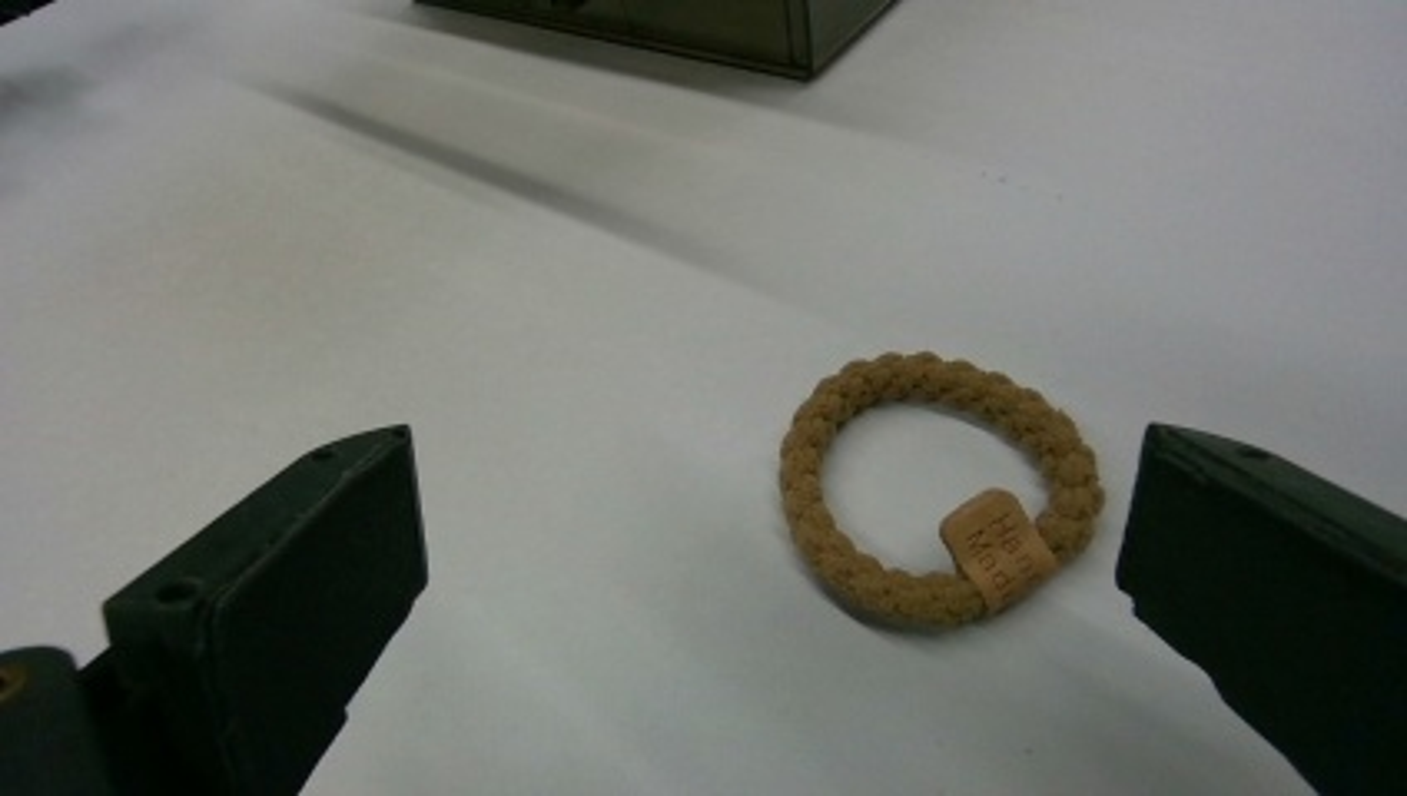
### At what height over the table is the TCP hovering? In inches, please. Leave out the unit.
1.2

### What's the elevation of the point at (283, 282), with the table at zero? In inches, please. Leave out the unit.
0.0

